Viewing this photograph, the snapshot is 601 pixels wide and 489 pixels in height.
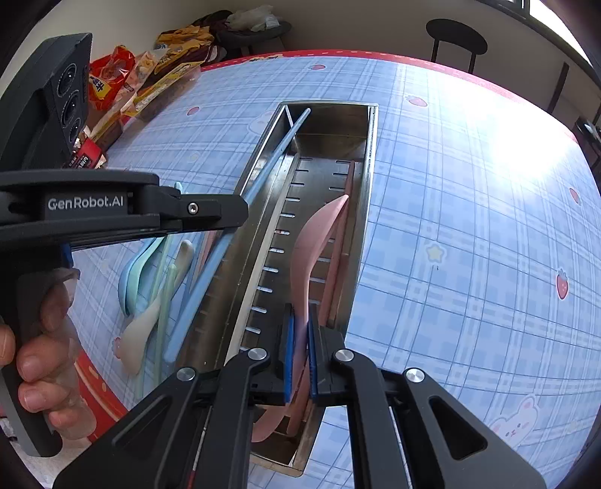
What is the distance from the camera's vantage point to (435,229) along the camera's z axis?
0.527ft

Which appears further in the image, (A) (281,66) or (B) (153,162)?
(A) (281,66)

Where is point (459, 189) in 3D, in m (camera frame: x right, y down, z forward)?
(0.147, -0.055, 0.168)

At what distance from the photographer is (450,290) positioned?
5.55 inches

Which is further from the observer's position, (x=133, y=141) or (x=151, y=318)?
(x=133, y=141)

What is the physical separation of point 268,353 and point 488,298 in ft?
0.543

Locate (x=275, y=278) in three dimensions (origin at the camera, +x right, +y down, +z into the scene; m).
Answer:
(-0.018, 0.021, 0.172)

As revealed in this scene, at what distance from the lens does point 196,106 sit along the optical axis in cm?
32.5

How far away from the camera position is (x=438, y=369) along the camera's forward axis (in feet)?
0.401

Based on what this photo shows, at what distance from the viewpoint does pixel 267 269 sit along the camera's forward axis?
0.177m

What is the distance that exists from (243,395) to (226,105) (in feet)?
1.220

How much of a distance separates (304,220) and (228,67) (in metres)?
0.464

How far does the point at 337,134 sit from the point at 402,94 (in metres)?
0.134

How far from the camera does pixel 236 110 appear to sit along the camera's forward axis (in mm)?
281

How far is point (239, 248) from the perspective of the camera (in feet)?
0.579

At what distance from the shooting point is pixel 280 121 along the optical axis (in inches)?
7.56

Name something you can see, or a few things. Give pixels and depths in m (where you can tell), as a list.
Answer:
- black stool (456,38)
- long steel utensil tray (370,158): 0.149 m
- pink spoon (312,241): 0.127 m
- pink chopstick (338,241): 0.171 m

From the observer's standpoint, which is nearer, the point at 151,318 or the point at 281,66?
the point at 151,318
